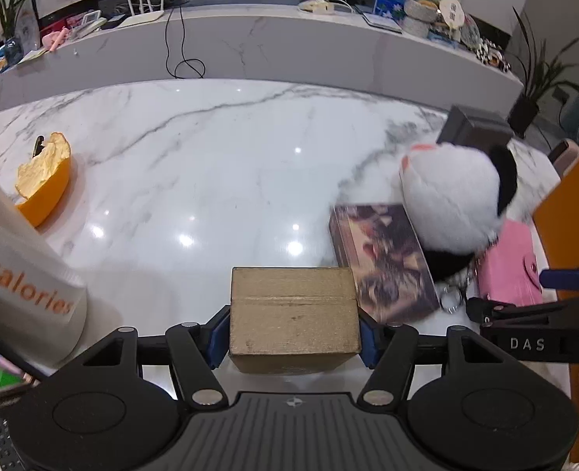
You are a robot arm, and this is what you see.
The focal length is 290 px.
- What depth would a depth sensor at the camera report for pixel 183,220, in centimeters? A rough figure will do.
- 22 cm
- Which of pixel 378,138 and pixel 288,326 is the camera farther from?
- Pixel 378,138
- Camera-to-pixel 499,92 range, in centimeters? A rough figure will do.
- 100 cm
- Can you tell me whether pixel 257,329 or pixel 326,66 is closer to the camera?
- Pixel 257,329
- Between pixel 325,45 and pixel 183,220, how far is it, in centimeters? A rough figure will do.
- 107 cm
